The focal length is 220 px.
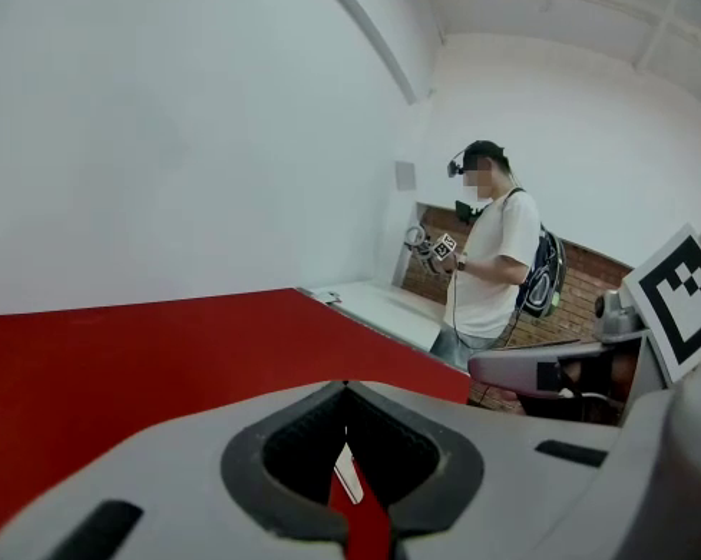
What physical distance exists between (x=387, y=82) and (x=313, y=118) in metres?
0.754

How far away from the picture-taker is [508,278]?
31.21 inches

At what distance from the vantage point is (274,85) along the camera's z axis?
57.6cm

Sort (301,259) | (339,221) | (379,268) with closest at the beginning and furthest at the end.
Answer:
(301,259)
(339,221)
(379,268)

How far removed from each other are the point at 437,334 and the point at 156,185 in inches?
46.30

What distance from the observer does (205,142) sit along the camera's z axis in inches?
19.29

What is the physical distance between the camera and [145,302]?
49.0 centimetres

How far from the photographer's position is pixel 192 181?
50.6 cm

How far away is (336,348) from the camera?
0.624 meters

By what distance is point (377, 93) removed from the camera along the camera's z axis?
3.398 feet

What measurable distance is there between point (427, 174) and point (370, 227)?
705 millimetres

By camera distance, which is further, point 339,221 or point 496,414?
point 339,221

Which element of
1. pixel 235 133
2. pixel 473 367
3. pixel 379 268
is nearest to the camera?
pixel 473 367

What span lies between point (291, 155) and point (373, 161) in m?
0.655

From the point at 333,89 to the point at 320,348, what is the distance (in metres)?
1.077

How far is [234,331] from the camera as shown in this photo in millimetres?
544

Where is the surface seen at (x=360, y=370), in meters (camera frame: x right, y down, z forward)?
(0.027, 0.243, 0.555)

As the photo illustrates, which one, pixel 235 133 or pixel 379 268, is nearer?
pixel 235 133

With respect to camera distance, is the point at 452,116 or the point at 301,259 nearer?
the point at 301,259

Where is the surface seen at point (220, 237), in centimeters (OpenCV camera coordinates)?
(-43.0, -14.2, 64.1)

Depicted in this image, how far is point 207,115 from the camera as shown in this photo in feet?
1.501

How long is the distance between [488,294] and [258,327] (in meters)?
0.971

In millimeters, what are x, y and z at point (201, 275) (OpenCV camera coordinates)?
(-490, -13, 627)
